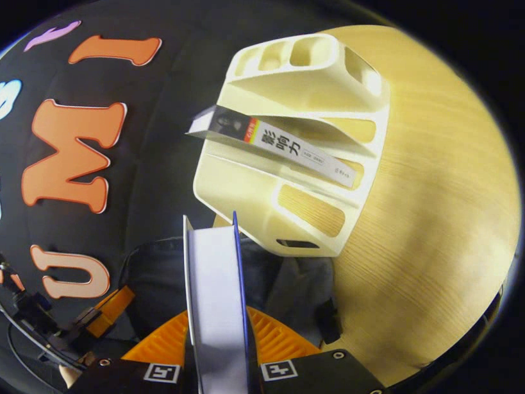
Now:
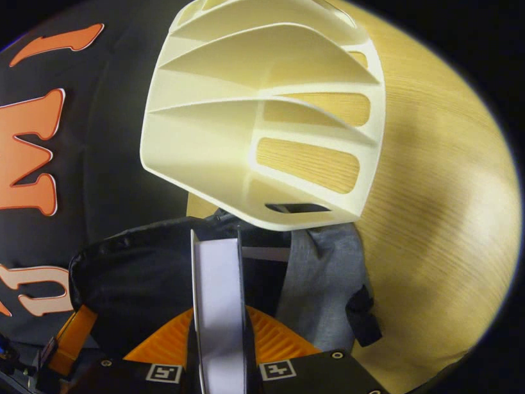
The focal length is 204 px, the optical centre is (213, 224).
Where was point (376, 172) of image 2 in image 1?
[354, 226]
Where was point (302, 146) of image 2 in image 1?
[311, 197]
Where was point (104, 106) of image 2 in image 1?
[159, 129]
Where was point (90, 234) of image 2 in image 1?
[127, 234]
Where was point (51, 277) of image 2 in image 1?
[82, 265]
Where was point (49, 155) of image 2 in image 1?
[106, 162]
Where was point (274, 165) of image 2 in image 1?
[289, 207]
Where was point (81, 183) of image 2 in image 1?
[130, 191]
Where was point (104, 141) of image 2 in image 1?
[155, 159]
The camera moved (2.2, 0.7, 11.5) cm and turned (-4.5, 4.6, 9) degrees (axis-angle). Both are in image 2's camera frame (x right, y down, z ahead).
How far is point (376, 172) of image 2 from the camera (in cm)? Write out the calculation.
Same point in image 1: (354, 226)
Lens distortion: too large to triangulate
Depth ≈ 14.6 cm
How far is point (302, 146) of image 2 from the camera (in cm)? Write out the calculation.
Same point in image 1: (311, 197)
Lens distortion: too large to triangulate
Depth ≈ 22.6 cm
